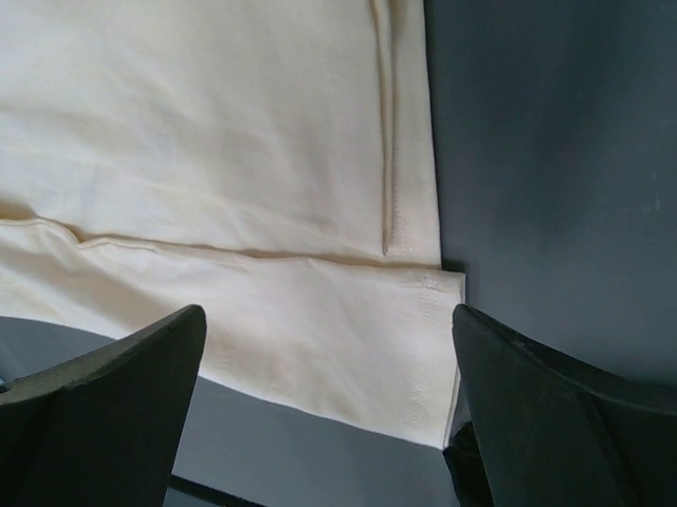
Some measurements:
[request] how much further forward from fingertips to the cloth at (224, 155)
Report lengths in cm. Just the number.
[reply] 8.5
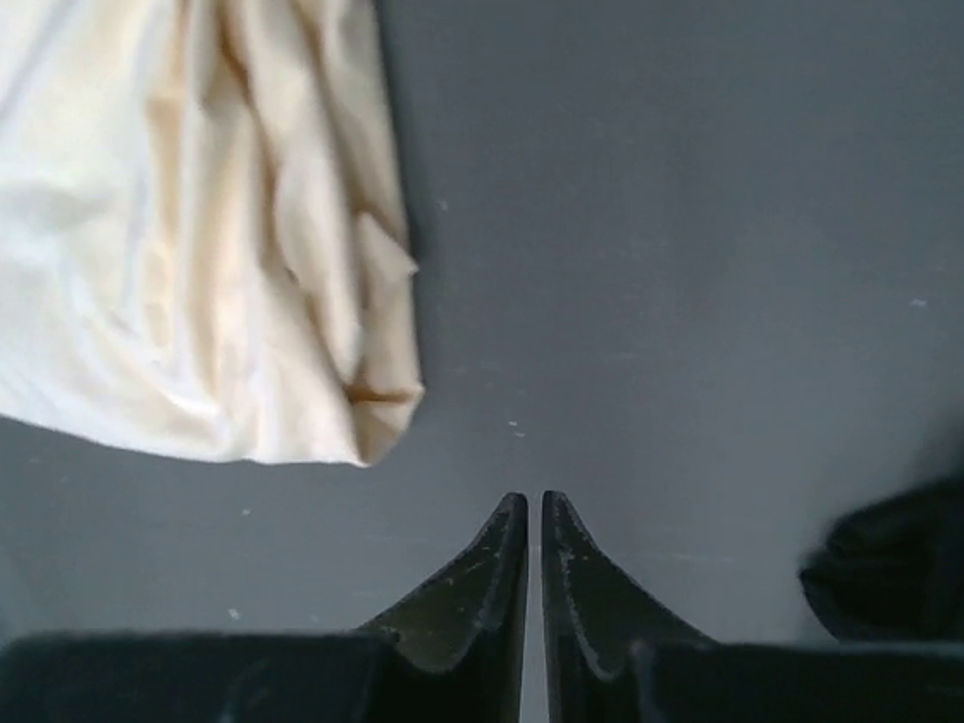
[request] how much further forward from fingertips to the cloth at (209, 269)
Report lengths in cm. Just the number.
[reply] 9.3
